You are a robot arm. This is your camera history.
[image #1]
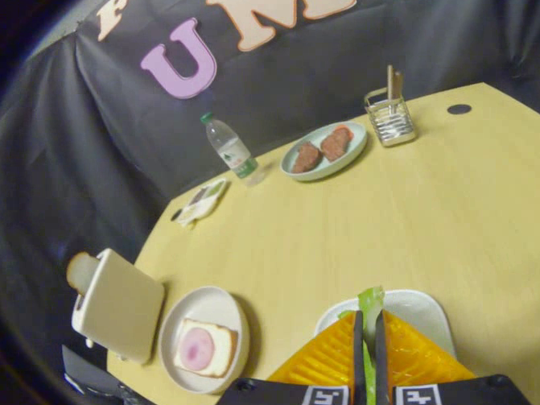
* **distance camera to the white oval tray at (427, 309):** 8.0 in.
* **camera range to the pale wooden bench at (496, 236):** 8.5 in.
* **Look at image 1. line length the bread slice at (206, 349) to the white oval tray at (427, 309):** 12.3 in.
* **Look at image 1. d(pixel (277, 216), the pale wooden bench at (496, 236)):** 15.4 in.
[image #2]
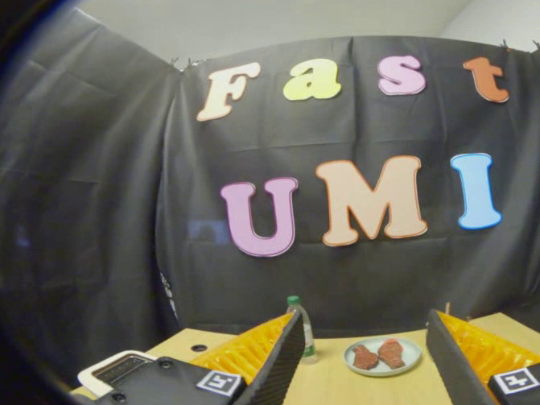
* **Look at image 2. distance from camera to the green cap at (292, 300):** 25.0 in.
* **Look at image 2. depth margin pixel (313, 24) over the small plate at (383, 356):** 54.4 in.
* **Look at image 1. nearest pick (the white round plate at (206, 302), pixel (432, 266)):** Pixel (432, 266).
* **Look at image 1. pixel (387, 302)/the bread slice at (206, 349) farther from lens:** The bread slice at (206, 349).
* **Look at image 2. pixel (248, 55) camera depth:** 45.5 in.
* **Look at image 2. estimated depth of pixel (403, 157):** 33.2 in.
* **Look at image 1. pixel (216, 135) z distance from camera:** 24.7 in.
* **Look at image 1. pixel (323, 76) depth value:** 28.1 in.
